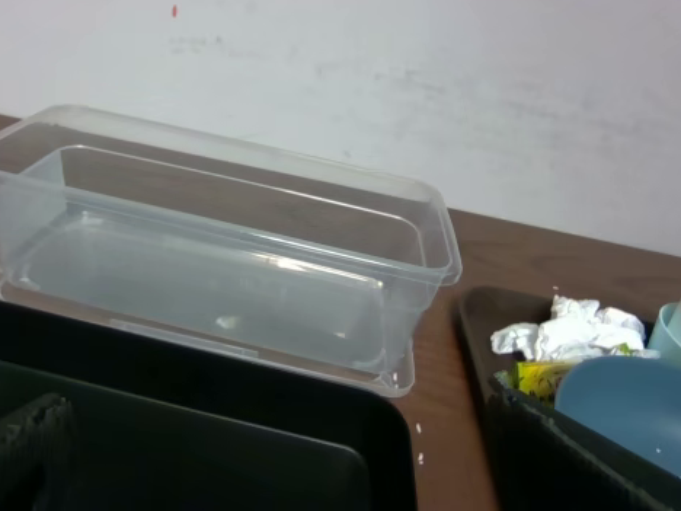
To bring the jaws onto the black tray at (214, 431) vertically in the wrist view, the gripper should travel 5.7 inches down.
The gripper's remaining advance to be level with the black tray at (214, 431) is 5.1 inches.
